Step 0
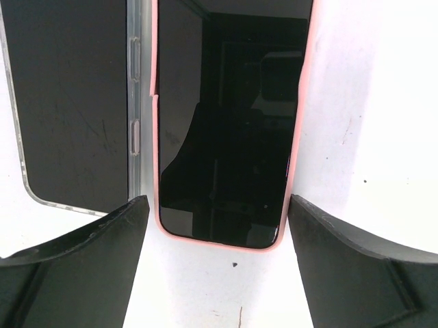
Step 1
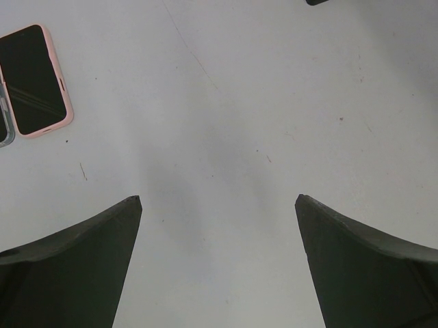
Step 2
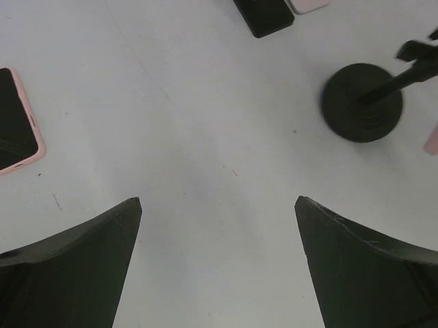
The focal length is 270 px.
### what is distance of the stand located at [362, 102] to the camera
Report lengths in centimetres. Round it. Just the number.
37

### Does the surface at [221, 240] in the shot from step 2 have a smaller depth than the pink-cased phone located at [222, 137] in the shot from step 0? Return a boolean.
false

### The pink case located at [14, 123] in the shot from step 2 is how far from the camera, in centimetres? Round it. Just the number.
37

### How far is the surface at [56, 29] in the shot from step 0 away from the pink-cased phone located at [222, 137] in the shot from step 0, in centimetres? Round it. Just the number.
10

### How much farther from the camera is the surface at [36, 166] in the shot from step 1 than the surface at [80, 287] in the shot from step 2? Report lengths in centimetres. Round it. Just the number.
27

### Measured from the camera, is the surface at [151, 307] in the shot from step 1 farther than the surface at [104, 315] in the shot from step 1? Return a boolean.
true

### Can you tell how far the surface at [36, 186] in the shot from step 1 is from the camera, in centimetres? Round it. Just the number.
35

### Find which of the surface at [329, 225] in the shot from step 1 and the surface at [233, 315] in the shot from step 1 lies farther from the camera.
surface at [233, 315] in the shot from step 1

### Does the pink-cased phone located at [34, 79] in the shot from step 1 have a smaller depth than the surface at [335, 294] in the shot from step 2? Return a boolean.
false

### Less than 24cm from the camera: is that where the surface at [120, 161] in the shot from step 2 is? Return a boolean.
false

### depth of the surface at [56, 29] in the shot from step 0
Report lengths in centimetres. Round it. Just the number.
13

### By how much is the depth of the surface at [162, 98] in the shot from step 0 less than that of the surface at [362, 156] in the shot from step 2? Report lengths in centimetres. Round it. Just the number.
24

